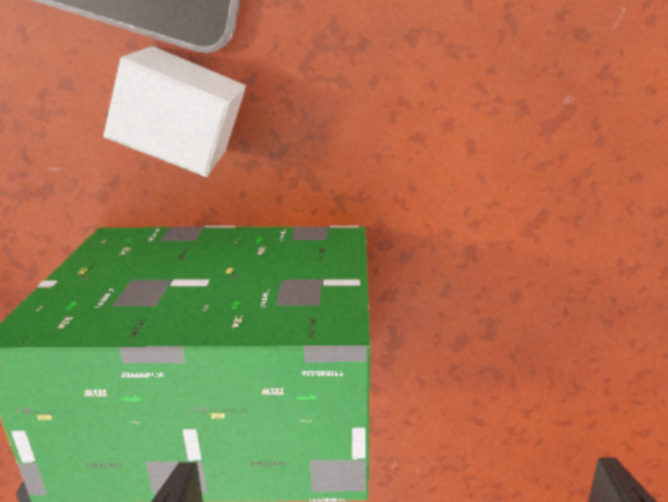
less depth (the block @ (x=172, y=109) vs the box @ (x=191, y=367)) ... The box
point (x=84, y=389)-point (x=585, y=338) closer to camera ... Point (x=84, y=389)
depth order point (x=149, y=493) vs point (x=605, y=196) - farther ... Point (x=605, y=196)
camera depth of point (x=359, y=335) ... 164 mm
3D distance between the box @ (x=191, y=367) and the block @ (x=172, y=109) ... 82 mm
point (x=149, y=493) ↔ point (x=84, y=389) distance ... 43 mm
